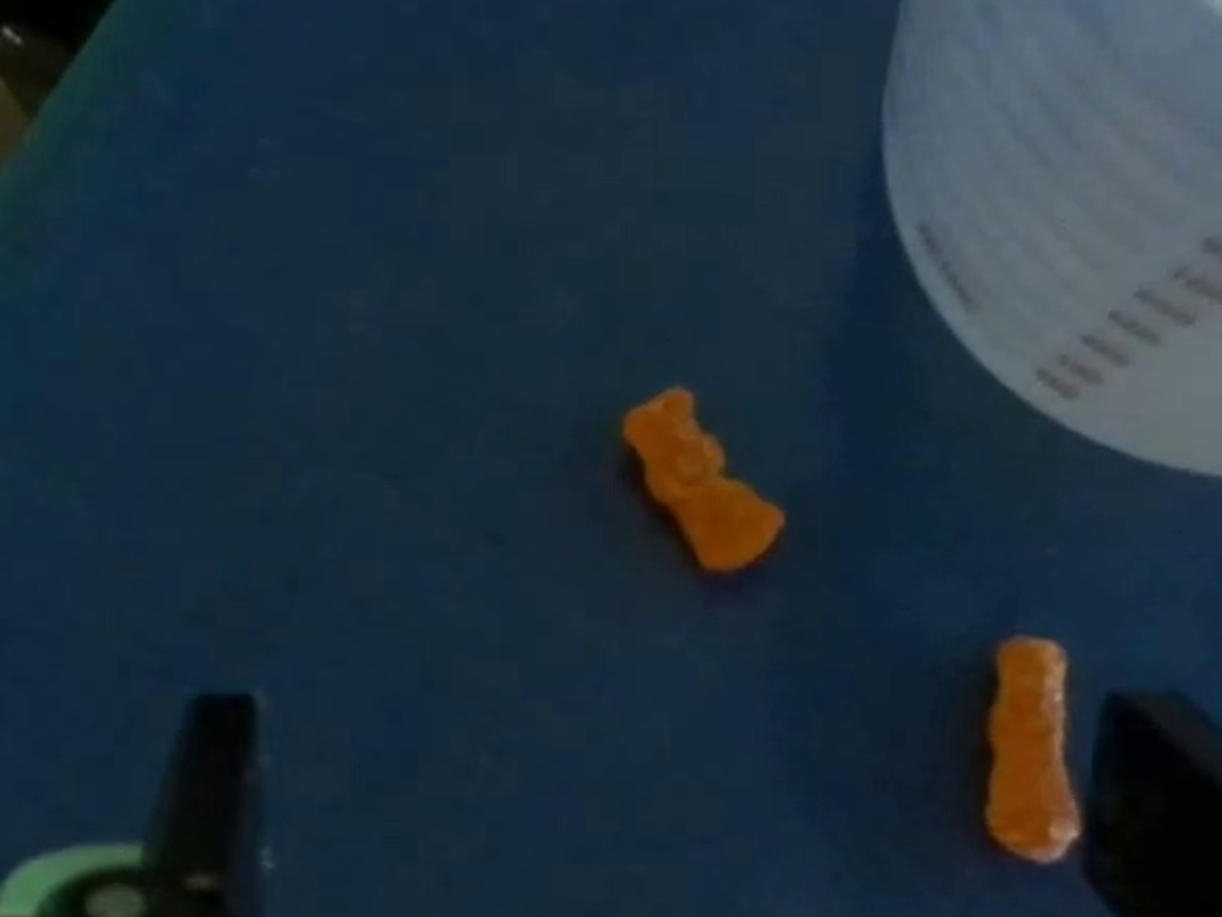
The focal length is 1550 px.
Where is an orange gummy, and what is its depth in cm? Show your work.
Pixel: (1033, 821)
Edge pixels: (1033, 637), (1033, 859)
Apparent span = 859 - 637 = 222 px
Physical span ≈ 3.1 cm
Distance = focal length · physical span / apparent span = 1550 · 3.1 / 222 = 21.6 cm
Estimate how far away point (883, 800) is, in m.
0.224
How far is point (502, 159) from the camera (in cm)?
24.7
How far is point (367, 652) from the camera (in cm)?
23.4
